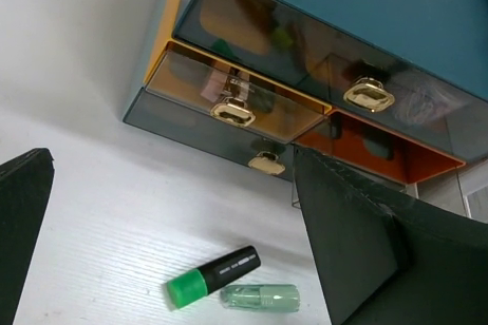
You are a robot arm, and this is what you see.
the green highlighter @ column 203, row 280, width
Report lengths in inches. about 1.0 inches
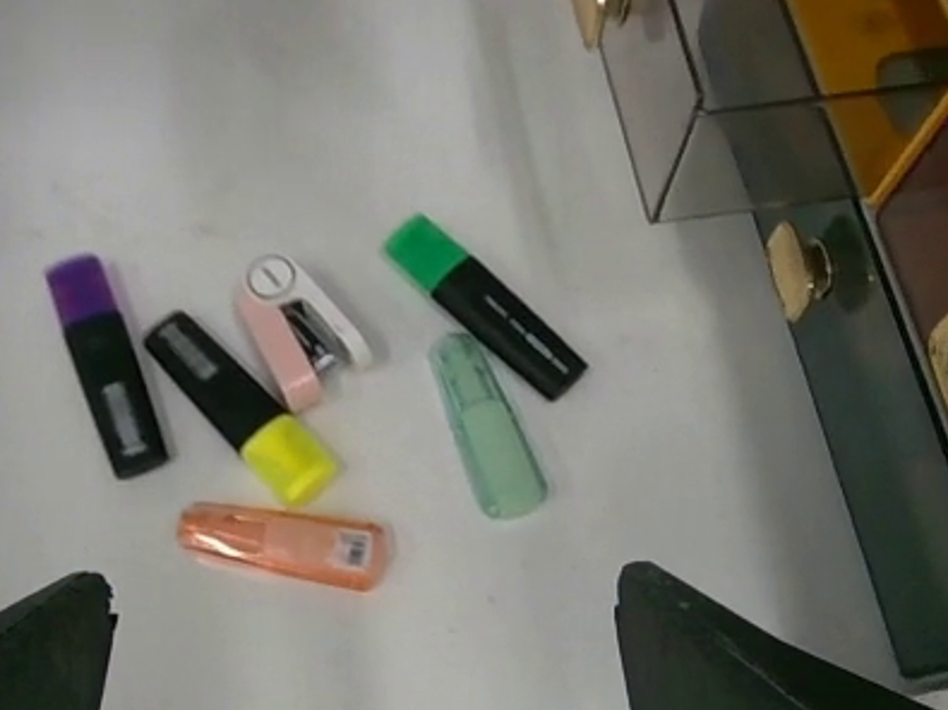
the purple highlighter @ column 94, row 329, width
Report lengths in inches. about 1.0 inches
